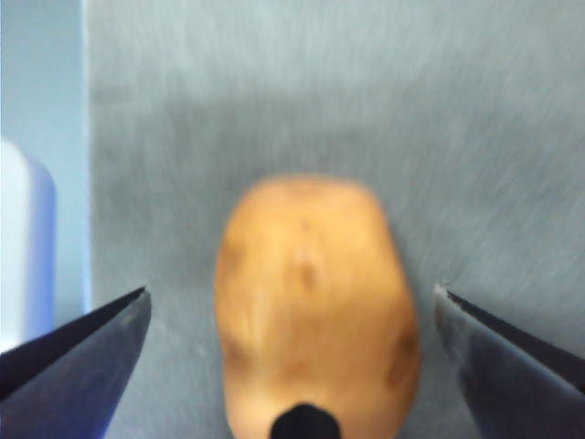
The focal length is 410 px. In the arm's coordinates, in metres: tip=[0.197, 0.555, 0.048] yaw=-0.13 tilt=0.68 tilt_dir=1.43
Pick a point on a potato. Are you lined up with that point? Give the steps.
Potato: at (315, 302)
Where the gripper would land, going straight down: (299, 297)
Offset right in the picture: about 0.004 m
Offset up in the picture: about -0.005 m
Picture right, in the arm's axes = (cos(yaw), sin(yaw)) = (cos(-0.13), sin(-0.13)) = (0.992, -0.130)
Picture up, in the arm's axes = (-sin(yaw), cos(yaw)) = (0.130, 0.992)
Move = offset right * picture right + offset up * picture up = 0.004 * (0.992, -0.130) + (-0.005) * (0.130, 0.992) = (0.003, -0.005) m
Target = tip + move = (0.197, 0.555) + (0.003, -0.005) = (0.200, 0.550) m
Distance to move = sqrt(0.003^2 + (-0.005)^2) = 0.006 m
Lined up (within 0.02 m)? 0.006 < 0.02, so yes
